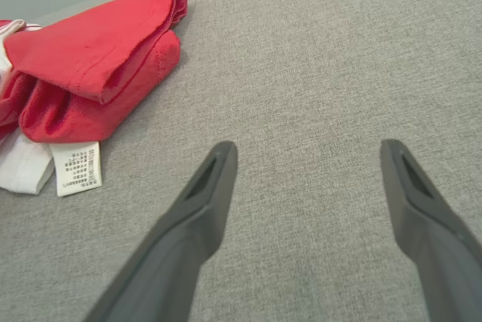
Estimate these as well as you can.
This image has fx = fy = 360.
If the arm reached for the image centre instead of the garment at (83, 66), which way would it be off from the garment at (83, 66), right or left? Right.
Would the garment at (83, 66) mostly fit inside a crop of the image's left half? Yes.
